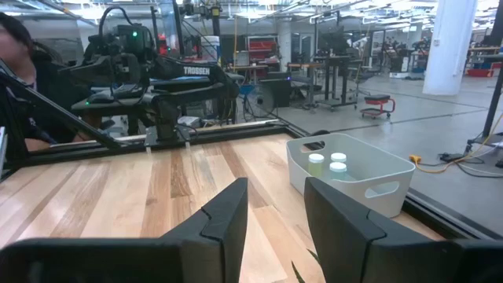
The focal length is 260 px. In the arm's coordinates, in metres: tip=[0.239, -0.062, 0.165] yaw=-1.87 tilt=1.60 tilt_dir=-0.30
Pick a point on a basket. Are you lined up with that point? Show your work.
Basket: pixel (380, 164)
Where the gripper would land, going straight down: below the picture
Error right in the picture ≈ 0.214 m
Error up in the picture ≈ 0.315 m
Picture right, in the arm's axes = (cos(yaw), sin(yaw)) = (cos(-1.87), sin(-1.87)) = (-0.295, -0.956)
Picture up, in the arm's axes = (-sin(yaw), cos(yaw)) = (0.956, -0.295)
Move = error right × picture right + error up × picture up = 0.214 × (-0.295, -0.956) + 0.315 × (0.956, -0.295) = (0.238, -0.298) m
New position = tip + move = (0.239, -0.062) + (0.238, -0.298) = (0.477, -0.360) m
Length of the move = √(0.238² + (-0.298)²) = 0.381 m
Lined up (within 0.02 m)? 0.381 ≥ 0.02, so no
